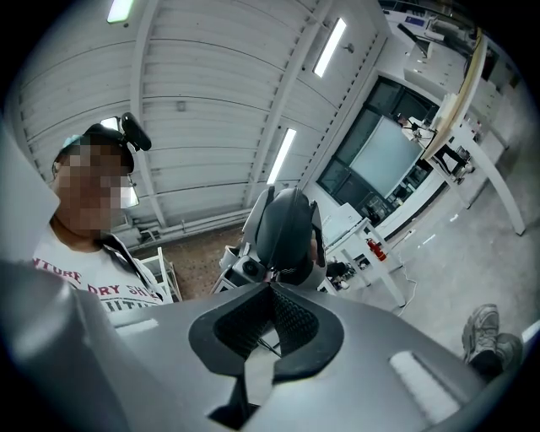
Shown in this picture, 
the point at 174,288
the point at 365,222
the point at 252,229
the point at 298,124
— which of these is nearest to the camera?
the point at 252,229

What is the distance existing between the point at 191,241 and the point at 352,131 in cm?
464.8

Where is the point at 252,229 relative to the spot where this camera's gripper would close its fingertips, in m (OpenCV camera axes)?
(-0.018, -0.038, 0.072)

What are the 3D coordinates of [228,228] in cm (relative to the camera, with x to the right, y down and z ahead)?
(-102.1, 23.8, 297.6)

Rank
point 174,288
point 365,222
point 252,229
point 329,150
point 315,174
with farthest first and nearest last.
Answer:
1. point 315,174
2. point 329,150
3. point 174,288
4. point 365,222
5. point 252,229

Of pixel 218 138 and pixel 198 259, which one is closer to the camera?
pixel 218 138

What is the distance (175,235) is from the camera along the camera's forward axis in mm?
2183

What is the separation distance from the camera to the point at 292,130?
191.1 centimetres

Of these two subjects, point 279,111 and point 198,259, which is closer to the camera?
point 279,111

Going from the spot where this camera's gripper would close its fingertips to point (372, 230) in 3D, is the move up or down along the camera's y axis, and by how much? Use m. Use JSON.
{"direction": "down", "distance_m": 0.096}

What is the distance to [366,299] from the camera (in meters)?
1.178

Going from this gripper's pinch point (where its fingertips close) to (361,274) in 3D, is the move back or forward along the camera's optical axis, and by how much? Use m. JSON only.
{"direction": "forward", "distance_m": 1.449}

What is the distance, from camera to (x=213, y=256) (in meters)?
2.400

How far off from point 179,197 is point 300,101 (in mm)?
2869

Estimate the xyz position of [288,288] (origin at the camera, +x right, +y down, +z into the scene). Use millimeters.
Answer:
(15, 56, 95)

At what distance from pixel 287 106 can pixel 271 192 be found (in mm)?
2535

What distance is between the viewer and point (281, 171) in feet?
10.111

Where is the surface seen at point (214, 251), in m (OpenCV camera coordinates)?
(-1.163, 0.698, 2.486)

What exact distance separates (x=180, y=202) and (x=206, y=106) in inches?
67.88

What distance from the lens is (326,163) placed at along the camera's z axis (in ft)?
11.045

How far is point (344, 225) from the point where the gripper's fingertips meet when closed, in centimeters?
125.9

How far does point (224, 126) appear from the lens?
5.373ft

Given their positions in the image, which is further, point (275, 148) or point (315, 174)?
point (315, 174)

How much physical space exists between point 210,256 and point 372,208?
12.853ft

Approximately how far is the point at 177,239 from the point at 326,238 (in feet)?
9.099

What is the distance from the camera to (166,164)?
1541mm

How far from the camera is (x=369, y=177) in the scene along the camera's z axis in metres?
2.595
